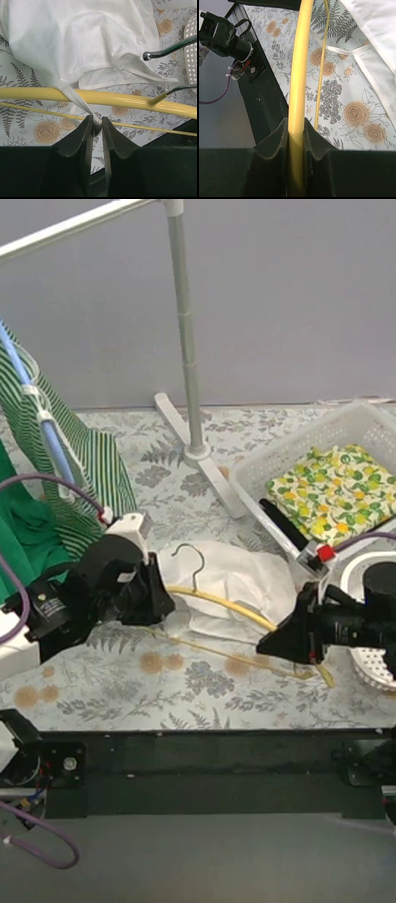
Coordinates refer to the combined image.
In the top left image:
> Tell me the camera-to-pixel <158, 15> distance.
~0.339m.
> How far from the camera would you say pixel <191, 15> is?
~0.381m.
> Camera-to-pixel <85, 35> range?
~0.251m.
